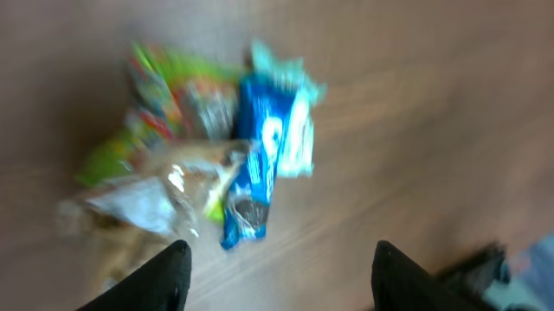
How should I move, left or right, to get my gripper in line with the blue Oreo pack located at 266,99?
Left, judging by the image.

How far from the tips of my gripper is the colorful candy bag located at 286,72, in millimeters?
About 203 mm from the colorful candy bag located at 286,72.

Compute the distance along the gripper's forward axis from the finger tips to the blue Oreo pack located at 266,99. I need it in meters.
Roughly 0.179 m.

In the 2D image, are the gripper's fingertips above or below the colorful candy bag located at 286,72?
The gripper's fingertips appear below the colorful candy bag located at 286,72 in the 2D image.

